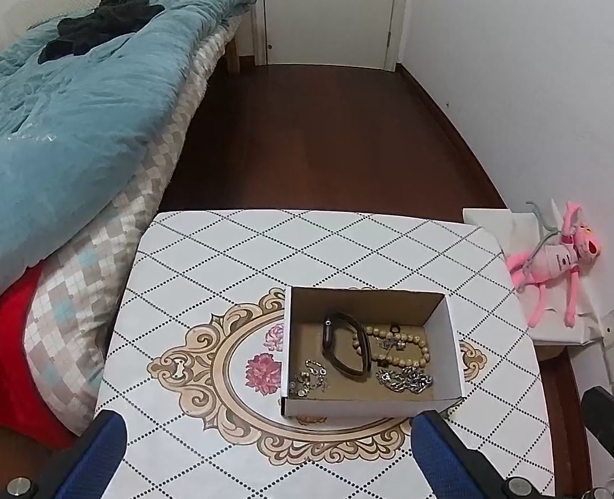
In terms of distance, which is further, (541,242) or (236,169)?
(236,169)

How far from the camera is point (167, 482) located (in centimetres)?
26.7

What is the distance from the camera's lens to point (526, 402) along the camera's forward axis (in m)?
0.346

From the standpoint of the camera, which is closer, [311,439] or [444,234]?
[311,439]

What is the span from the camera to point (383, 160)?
1393mm

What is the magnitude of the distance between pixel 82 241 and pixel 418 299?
0.455m

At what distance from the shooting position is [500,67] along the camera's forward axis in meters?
1.045

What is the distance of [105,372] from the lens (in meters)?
0.336

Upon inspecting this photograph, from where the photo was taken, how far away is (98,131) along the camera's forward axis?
1.457 ft

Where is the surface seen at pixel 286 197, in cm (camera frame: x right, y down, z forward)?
(-6.8, -18.0, 120.1)

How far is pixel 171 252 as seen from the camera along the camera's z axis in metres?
0.455

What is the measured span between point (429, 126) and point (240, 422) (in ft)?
5.634

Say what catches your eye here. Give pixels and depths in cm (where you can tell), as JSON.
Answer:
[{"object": "black band", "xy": [343, 346]}, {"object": "small silver chain", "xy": [309, 380]}, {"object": "open cardboard box", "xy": [369, 408], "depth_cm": 29.6}, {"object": "pink plush toy", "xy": [558, 261], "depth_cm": 73.5}, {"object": "beige bead string", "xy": [414, 349]}, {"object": "larger silver chain", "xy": [408, 380]}]

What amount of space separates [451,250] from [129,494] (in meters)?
0.526

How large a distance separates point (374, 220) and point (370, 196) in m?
0.750

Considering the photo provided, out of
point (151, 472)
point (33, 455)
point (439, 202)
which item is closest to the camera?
point (151, 472)

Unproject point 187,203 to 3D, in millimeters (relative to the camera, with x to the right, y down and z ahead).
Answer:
(-411, -172, 1163)

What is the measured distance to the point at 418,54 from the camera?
1767 millimetres
